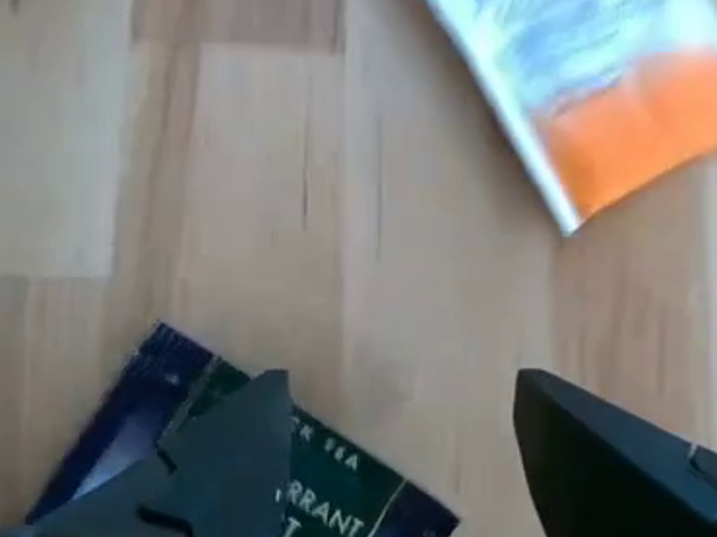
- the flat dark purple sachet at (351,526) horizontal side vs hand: Left.
